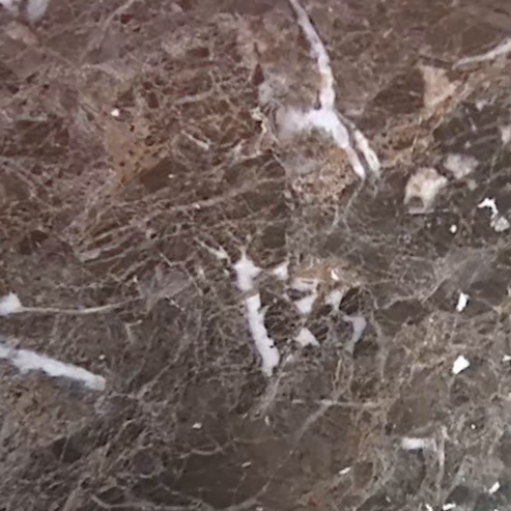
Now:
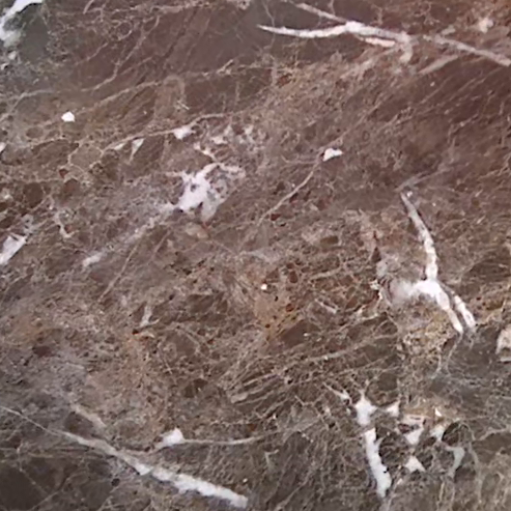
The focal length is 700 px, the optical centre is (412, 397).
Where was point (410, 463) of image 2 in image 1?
[302, 336]
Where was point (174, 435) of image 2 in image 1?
[9, 302]
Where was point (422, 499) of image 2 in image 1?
[316, 378]
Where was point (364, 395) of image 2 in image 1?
[245, 253]
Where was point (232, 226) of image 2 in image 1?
[70, 29]
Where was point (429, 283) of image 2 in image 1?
[324, 113]
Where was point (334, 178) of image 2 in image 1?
out of view
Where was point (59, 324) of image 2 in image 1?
out of view
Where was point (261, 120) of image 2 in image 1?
out of view
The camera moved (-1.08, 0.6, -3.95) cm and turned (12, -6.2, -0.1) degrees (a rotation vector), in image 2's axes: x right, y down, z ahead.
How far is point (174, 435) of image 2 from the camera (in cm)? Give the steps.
Match in image 1: (9, 302)
Lens distortion: small, but non-square pixels can throw off triangulation
Estimated depth ≈ 28.5 cm
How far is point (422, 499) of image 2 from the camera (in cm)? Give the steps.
Match in image 1: (316, 378)
Lens distortion: small, but non-square pixels can throw off triangulation
Estimated depth ≈ 26.9 cm
